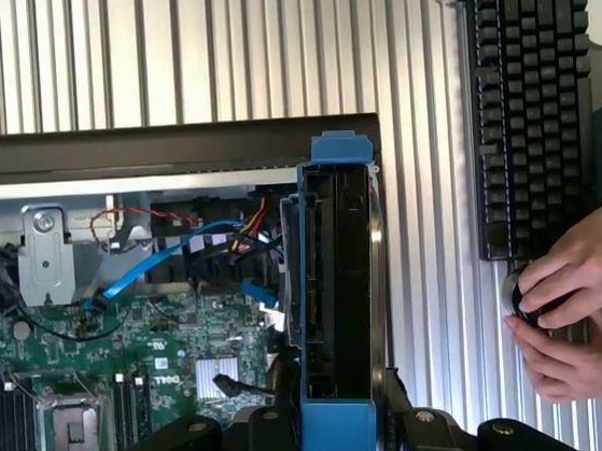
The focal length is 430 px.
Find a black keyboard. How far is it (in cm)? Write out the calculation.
Location: (530, 44)
Edge pixels: (474, 110), (590, 103)
Size in the image = sqrt((590 - 474)^2 + (110 - 103)^2) = 116 px
Actual size ≈ 12.1 cm
Distance = focal length * actual size / size in the image = 430 * 12.1 / 116 = 44.9 cm
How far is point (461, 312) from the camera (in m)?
0.481
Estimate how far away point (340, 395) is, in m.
0.114
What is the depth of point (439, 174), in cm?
48.1
